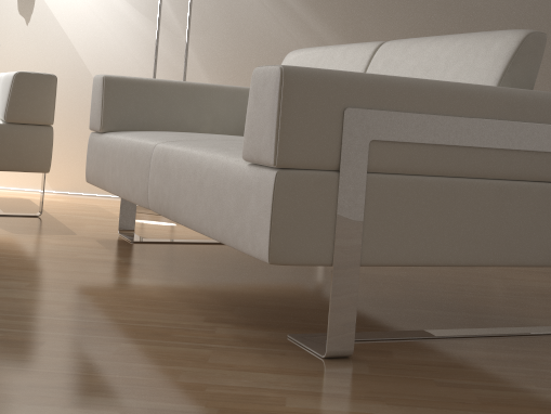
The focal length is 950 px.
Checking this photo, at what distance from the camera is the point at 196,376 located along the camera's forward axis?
1757 millimetres

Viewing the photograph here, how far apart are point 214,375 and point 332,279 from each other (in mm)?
310

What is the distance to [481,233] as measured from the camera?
2.05m

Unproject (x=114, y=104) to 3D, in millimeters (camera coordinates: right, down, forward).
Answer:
(-560, -357, 3305)

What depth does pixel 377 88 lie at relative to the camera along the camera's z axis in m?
1.91

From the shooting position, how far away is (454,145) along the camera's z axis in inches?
78.6

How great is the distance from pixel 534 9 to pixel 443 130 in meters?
3.08

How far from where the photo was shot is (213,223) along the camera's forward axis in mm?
2147

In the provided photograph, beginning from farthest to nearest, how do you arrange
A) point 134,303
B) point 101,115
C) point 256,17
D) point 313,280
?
point 256,17 > point 101,115 > point 313,280 > point 134,303

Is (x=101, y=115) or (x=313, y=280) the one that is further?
(x=101, y=115)

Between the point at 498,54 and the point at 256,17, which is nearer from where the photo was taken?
the point at 498,54

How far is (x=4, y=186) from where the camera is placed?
4.97 m

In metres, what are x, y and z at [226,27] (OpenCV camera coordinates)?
(-0.25, -0.93, 4.84)

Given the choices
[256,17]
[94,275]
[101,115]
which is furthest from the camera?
[256,17]

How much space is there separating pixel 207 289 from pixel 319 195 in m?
0.79

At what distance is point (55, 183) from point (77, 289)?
258cm

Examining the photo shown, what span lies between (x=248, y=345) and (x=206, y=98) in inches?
62.4

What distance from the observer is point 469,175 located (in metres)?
2.02

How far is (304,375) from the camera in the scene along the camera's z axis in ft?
5.94

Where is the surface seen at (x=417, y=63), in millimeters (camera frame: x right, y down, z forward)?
(395, -399, 2604)

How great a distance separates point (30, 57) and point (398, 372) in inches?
139

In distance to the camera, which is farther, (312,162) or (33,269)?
(33,269)

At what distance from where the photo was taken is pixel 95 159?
330 cm
